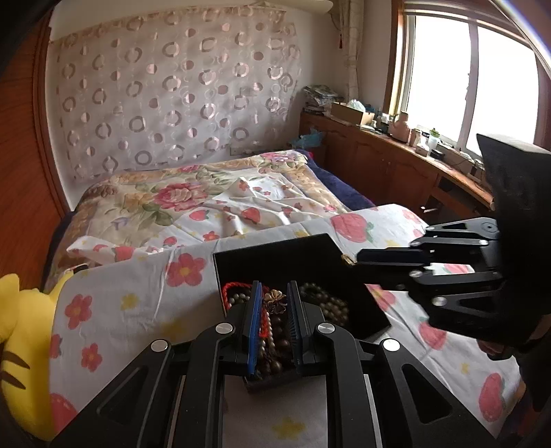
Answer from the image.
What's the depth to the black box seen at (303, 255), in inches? 9.1 in.
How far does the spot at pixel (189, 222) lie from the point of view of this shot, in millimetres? 749 mm.
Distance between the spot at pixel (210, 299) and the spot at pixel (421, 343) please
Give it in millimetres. 255 mm.
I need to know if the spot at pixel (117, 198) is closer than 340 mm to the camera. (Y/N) N.
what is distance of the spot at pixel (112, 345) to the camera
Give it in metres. 0.149 m.
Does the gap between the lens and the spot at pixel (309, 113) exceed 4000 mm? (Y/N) N.
